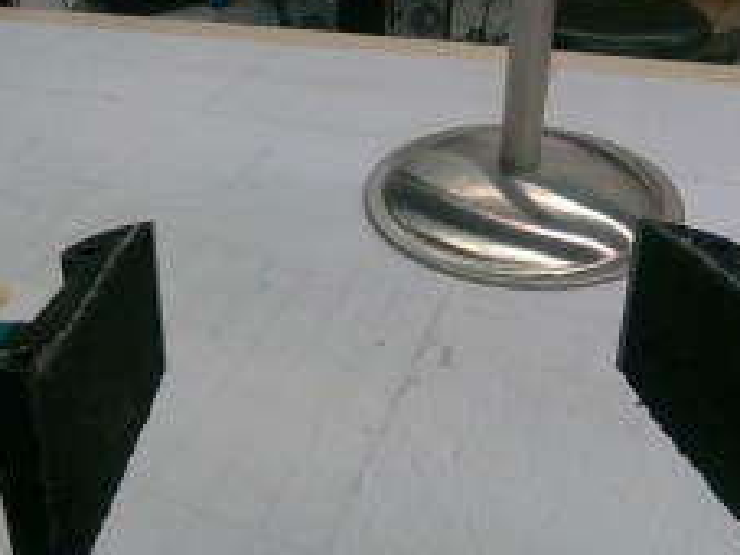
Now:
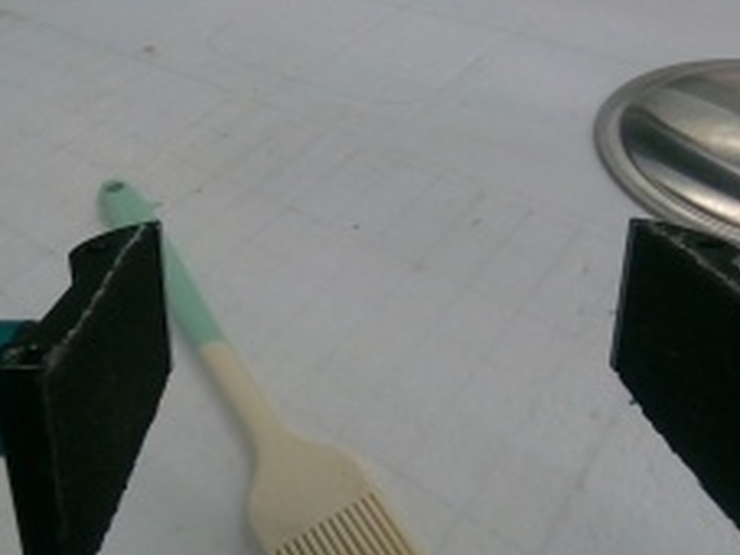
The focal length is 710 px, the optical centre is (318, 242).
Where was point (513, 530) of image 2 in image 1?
[302, 539]
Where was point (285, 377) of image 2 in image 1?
hidden
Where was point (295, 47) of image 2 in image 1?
[98, 155]
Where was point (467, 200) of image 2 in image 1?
[257, 268]
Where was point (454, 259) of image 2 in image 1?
[247, 320]
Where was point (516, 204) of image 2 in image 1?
[300, 265]
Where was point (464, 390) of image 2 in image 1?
[258, 429]
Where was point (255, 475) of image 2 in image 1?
hidden
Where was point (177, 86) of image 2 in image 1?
out of view
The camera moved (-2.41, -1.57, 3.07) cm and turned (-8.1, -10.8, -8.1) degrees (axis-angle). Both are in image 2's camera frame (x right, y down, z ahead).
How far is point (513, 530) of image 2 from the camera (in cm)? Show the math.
Match in image 1: (302, 539)
Lens distortion: small
With the camera's turn undone = (302, 539) rotated by (8.1, 10.8, 8.1) degrees = (401, 433)
Disparity in x = 401 - 513 = -112 px
Pixels from centre = 401 - 318 = 83 px
Depth = (focal length · move right - pixels from centre · move ahead) / disparity = (710 · (-2.41) - 83 · 3.07) / (-112) = (-1711.1 - 254.81) / (-112) = -1965.91 / (-112) = 17.6 cm
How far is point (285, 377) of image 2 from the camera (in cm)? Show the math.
Match in image 1: hidden, so can't triangulate
Depth ≈ 21.6 cm
